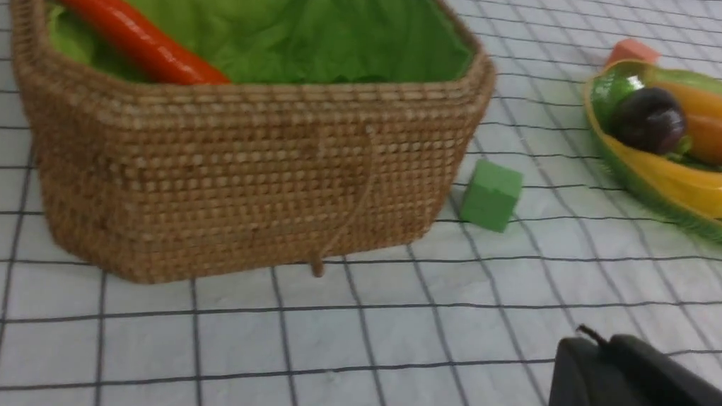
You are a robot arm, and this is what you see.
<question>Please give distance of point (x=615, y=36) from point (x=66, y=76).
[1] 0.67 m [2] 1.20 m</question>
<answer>[1] 0.67 m</answer>
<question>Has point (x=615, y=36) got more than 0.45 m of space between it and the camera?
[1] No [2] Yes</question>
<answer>[2] Yes</answer>
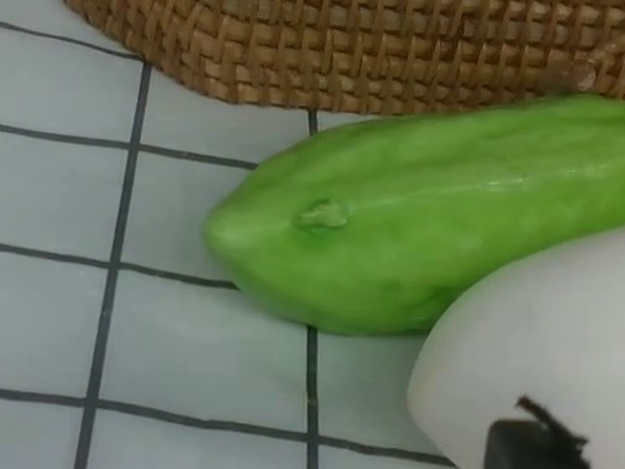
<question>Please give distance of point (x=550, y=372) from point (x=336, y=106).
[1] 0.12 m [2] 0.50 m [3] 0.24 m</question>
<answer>[1] 0.12 m</answer>
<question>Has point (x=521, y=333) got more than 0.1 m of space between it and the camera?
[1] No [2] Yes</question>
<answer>[2] Yes</answer>
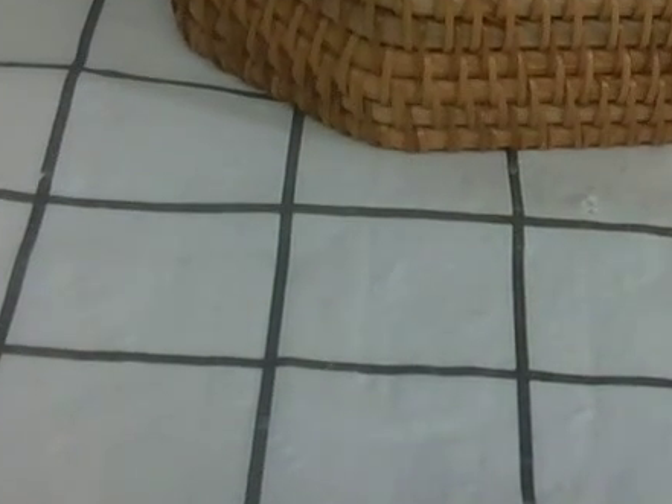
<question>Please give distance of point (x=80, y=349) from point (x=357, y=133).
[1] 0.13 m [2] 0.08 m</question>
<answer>[2] 0.08 m</answer>
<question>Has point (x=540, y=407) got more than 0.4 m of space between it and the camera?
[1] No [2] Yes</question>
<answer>[1] No</answer>
